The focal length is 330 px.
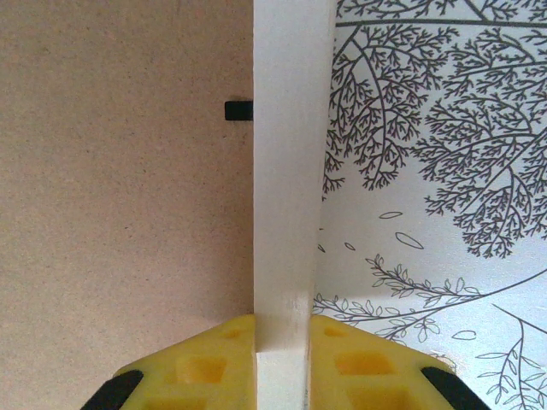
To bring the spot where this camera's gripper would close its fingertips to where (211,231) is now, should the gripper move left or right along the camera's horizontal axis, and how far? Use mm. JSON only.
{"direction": "left", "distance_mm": 20}

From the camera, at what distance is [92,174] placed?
0.10m

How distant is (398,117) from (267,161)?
0.03 metres

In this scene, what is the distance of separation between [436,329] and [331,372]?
5.8cm

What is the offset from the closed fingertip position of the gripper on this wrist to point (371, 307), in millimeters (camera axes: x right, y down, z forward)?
(28, -4, 10)

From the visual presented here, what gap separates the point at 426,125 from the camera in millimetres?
81

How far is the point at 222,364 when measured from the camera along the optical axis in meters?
0.07

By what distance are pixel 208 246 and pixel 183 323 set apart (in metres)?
0.03

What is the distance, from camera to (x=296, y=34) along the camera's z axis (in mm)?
73

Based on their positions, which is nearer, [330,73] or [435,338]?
[330,73]

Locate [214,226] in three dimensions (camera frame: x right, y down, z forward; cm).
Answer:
(-1.8, 0.7, 9.9)

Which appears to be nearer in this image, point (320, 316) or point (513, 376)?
point (320, 316)

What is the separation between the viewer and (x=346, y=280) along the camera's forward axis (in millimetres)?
100

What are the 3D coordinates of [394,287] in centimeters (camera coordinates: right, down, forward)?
(3.5, 2.5, 10.0)

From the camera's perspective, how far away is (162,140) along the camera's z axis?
92 mm

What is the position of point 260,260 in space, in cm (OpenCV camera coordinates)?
(-0.4, 1.5, 8.9)

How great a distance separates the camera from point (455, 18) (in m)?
0.07

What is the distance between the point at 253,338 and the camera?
77 millimetres

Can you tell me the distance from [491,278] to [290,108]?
0.07 m

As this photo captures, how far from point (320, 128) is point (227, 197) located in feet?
0.11

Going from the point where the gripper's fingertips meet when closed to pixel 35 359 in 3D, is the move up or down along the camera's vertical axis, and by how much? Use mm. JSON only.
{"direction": "down", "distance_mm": 22}

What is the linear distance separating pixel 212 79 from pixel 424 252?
7.5 cm

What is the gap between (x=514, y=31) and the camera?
0.07 metres

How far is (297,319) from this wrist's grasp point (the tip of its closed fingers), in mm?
6

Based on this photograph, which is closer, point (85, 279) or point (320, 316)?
point (320, 316)
